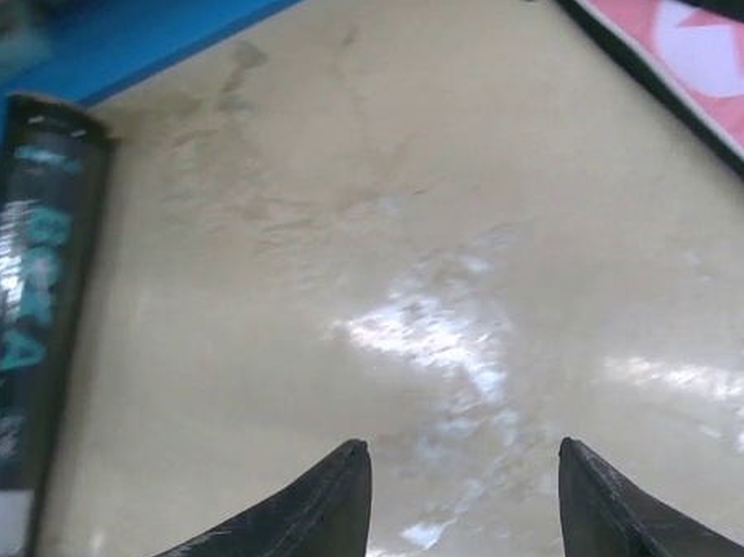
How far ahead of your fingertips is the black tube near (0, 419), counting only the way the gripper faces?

17.4 centimeters

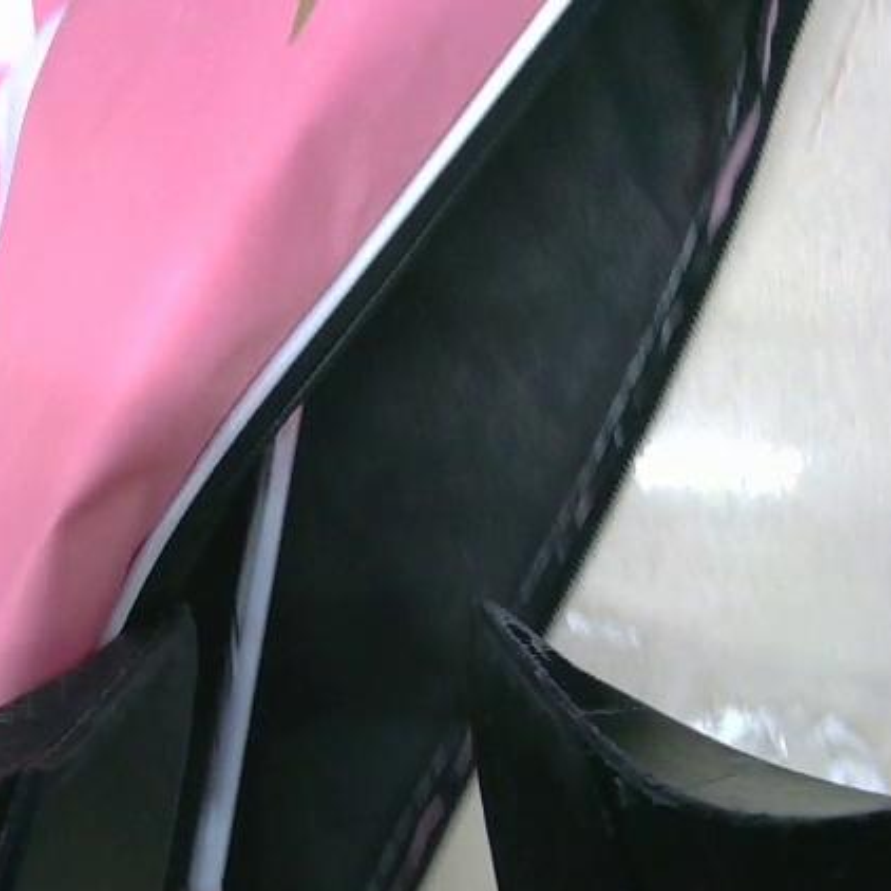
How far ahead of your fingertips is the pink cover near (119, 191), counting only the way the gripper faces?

3.1 centimeters

